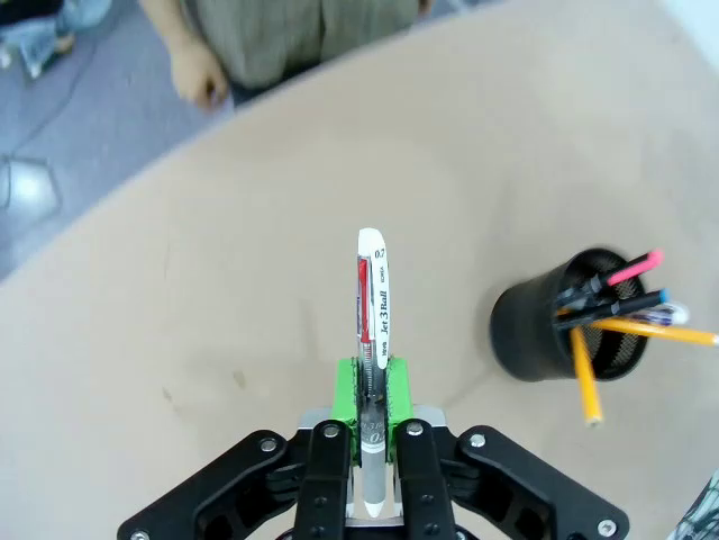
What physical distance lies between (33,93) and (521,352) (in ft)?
6.177

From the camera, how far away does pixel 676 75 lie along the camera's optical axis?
38.8cm

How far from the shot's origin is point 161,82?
119.8 cm

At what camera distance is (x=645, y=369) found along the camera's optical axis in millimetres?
303

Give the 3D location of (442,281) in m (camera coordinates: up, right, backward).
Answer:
(-0.005, 0.062, -0.302)

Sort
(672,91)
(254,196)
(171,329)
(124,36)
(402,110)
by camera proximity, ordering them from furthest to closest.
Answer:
(124,36)
(672,91)
(402,110)
(254,196)
(171,329)

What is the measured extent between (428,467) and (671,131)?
19.64 inches

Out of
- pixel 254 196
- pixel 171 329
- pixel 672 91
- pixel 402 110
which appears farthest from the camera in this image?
pixel 672 91

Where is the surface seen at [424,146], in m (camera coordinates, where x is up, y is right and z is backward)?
(0.105, 0.054, -0.321)

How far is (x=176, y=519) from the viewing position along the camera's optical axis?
0.073 metres

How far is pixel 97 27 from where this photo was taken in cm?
123.6

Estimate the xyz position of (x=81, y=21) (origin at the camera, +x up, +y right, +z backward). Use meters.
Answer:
(1.058, -1.159, -1.169)

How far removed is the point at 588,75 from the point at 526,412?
353 mm

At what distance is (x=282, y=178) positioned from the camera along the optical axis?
0.307m

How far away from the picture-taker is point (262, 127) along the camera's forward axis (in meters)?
0.313

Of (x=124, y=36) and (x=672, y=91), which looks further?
(x=124, y=36)

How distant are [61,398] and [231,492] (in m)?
0.277

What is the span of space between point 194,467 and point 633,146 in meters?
0.504

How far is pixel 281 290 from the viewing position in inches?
11.48

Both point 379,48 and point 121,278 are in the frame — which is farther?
point 379,48

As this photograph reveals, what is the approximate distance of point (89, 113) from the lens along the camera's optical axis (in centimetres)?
115.5

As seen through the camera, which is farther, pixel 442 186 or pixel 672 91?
pixel 672 91

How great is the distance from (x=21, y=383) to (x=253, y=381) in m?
0.218
